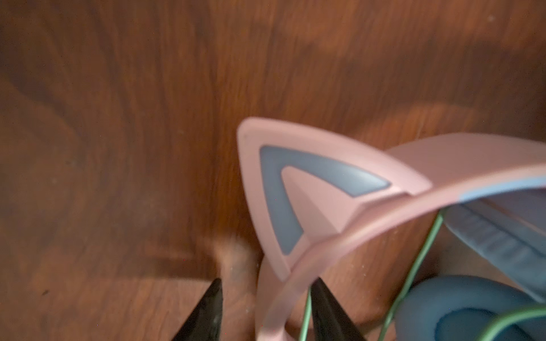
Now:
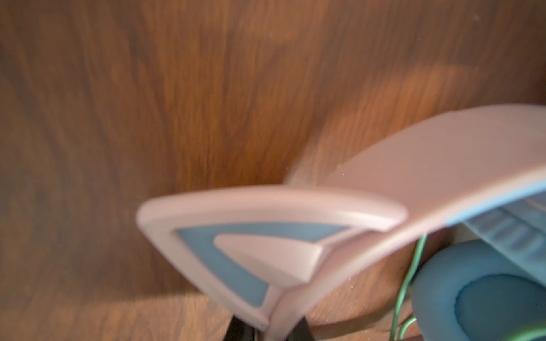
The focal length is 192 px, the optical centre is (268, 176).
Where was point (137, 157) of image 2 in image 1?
[189, 125]
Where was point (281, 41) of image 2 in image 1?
[317, 31]
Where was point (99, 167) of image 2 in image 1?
[157, 131]
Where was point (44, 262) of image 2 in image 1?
[102, 213]
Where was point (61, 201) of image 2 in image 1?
[124, 158]
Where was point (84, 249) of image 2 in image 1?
[135, 205]
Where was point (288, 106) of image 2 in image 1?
[318, 90]
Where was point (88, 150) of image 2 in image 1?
[152, 115]
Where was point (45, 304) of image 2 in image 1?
[96, 253]
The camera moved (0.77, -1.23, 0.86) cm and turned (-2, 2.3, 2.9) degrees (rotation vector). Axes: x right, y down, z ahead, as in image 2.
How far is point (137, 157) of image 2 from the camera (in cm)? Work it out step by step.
Match in image 1: (189, 125)
Lens distortion: small
Without the rotation = (189, 125) rotated by (2, -2.3, -2.9) degrees = (176, 121)
Disparity in x = 176 − 137 = 39 px
Pixels from centre = 176 − 268 = -92 px
Depth = (focal length × move right − pixels from centre × move ahead) ÷ disparity = (192 × 0.77 − (-92) × 0.86) ÷ 39 = (147.84 − (-79.12)) ÷ 39 = 226.96 ÷ 39 = 5.8 cm
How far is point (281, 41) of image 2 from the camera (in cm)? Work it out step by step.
Match in image 1: (317, 31)
Lens distortion: small, but non-square pixels can throw off triangulation
Estimated depth ≈ 5.6 cm
